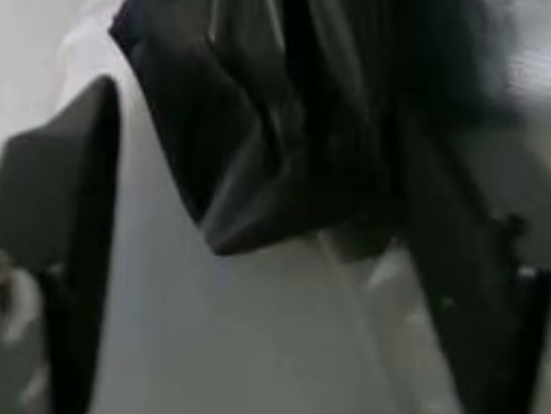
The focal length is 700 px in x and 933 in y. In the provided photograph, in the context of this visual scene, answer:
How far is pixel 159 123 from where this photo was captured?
0.134 m

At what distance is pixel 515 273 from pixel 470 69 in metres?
0.038

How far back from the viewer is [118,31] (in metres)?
0.137

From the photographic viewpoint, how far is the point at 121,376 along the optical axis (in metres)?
0.160

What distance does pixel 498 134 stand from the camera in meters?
0.118

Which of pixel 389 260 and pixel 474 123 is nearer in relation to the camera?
pixel 474 123

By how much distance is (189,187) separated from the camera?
0.135 meters

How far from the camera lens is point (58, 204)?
0.335ft

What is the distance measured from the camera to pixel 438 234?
0.116 meters

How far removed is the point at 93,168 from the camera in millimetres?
115

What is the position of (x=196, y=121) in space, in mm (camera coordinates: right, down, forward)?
(-15, -12, 132)

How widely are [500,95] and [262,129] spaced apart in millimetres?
41

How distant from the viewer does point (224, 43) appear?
12.8cm

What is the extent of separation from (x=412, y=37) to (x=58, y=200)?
6.6 centimetres

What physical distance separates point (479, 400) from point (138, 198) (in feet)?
0.263

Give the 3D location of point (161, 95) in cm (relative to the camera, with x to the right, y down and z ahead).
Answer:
(-2.2, -1.6, 13.3)

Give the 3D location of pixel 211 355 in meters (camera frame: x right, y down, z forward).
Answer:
(-0.015, 0.025, 0.160)

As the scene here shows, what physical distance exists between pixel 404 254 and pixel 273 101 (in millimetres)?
36
